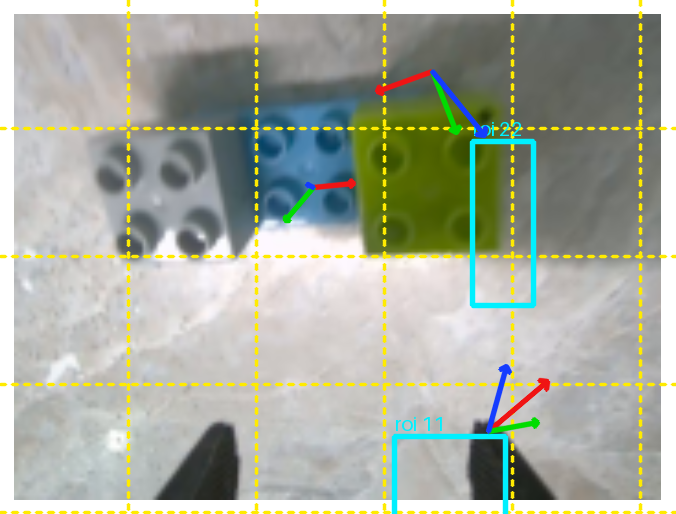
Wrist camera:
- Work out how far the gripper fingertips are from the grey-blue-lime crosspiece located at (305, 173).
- 62 millimetres
